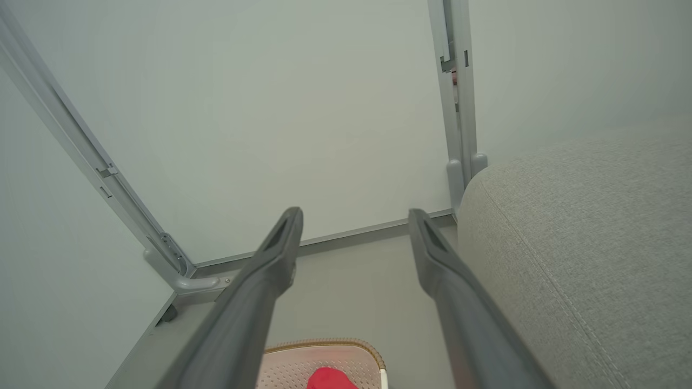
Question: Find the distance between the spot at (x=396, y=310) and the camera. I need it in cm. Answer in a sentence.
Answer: The distance between the lens and the spot at (x=396, y=310) is 65.0 centimetres.

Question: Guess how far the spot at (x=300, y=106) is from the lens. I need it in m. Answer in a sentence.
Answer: The range from the camera to the spot at (x=300, y=106) is 0.679 metres.

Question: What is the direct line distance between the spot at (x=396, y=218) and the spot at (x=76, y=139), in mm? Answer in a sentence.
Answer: The direct distance between the spot at (x=396, y=218) and the spot at (x=76, y=139) works out to 938 millimetres.

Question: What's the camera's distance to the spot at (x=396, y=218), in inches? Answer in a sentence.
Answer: The estimated depth of the spot at (x=396, y=218) from the camera is 32.7 inches.

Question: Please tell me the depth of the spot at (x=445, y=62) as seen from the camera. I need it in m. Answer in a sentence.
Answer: Relative to the camera, the spot at (x=445, y=62) sits at a depth of 0.618 metres.

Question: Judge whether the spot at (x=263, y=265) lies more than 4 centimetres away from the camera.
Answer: Yes.

